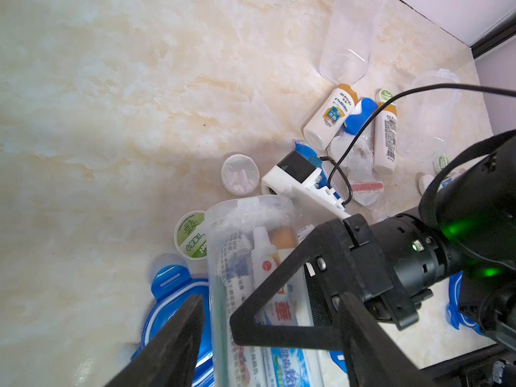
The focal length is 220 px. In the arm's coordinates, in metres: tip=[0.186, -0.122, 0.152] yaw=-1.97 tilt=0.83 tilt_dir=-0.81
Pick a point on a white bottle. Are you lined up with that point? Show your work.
White bottle: at (321, 129)
Where the gripper would land if lowered vertically: (238, 290)
Gap right in the picture: about 0.130 m
Gap up in the picture: about 0.172 m
Picture right, in the arm's axes = (cos(yaw), sin(yaw)) = (cos(-1.97), sin(-1.97)) = (-0.389, -0.921)
Picture up, in the arm's axes = (-sin(yaw), cos(yaw)) = (0.921, -0.389)
Move = gap right * picture right + gap up * picture up = 0.130 * (-0.389, -0.921) + 0.172 * (0.921, -0.389) = (0.108, -0.187) m
New position = tip + move = (0.186, -0.122) + (0.108, -0.187) = (0.294, -0.309) m
Distance to move = sqrt(0.108^2 + (-0.187)^2) = 0.216 m
Lined up (within 0.02 m)? 0.216 >= 0.02, so no
